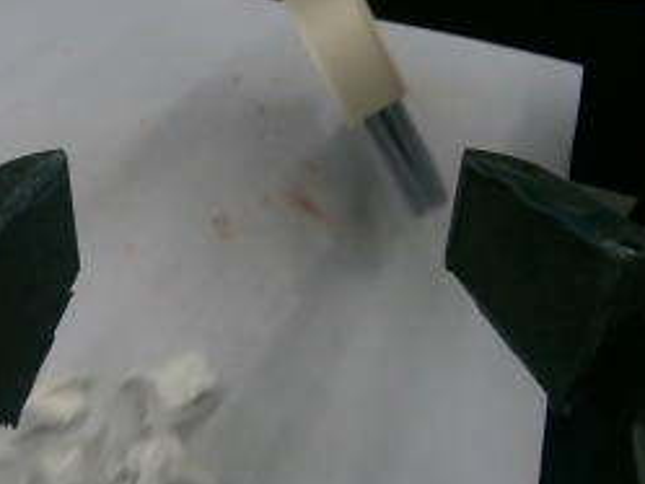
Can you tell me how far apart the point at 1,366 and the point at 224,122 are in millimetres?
275

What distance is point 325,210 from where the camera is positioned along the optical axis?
0.954 ft

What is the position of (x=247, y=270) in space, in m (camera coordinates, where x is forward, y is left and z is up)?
(0.256, 0.035, -0.013)

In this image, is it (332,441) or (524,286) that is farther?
(332,441)

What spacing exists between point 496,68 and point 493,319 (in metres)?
0.358

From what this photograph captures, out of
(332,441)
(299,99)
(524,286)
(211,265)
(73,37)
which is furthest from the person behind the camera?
(73,37)

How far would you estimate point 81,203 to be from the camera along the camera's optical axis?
270mm

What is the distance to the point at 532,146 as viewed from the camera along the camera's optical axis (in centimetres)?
35.8

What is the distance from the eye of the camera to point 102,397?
0.201 m

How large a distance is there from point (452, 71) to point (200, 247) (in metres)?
0.246

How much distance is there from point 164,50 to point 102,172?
14.2 centimetres

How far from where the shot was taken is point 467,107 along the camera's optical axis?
0.382m

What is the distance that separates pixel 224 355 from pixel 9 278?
15.2 cm

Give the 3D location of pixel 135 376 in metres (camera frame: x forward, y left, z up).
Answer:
(0.209, 0.072, -0.052)

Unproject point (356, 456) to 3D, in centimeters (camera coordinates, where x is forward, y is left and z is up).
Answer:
(20.4, -1.1, -7.5)

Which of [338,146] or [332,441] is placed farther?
[338,146]

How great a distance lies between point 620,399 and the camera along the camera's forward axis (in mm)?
90

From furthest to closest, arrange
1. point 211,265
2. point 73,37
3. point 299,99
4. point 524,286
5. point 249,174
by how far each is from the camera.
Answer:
point 73,37 > point 299,99 > point 249,174 > point 211,265 > point 524,286

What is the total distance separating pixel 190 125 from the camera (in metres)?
0.328

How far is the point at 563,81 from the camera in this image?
42.1 cm

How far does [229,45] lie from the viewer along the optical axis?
0.405 meters

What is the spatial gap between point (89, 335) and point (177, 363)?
39 millimetres

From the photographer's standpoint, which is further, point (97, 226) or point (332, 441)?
point (97, 226)
